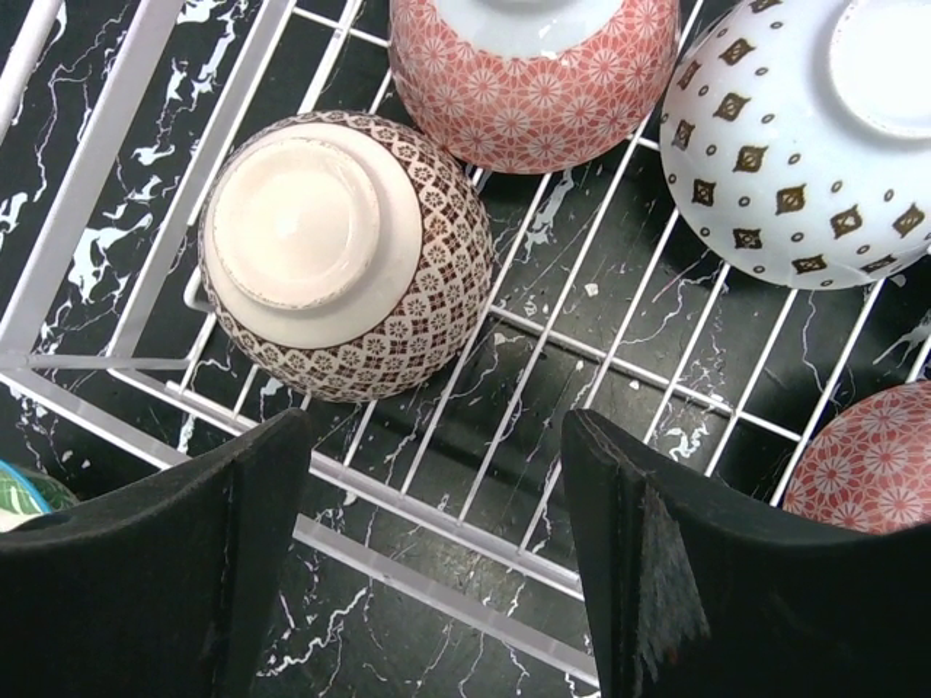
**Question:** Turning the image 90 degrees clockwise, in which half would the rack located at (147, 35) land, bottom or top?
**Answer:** top

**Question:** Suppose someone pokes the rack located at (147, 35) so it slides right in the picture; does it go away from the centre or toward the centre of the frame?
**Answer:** toward the centre

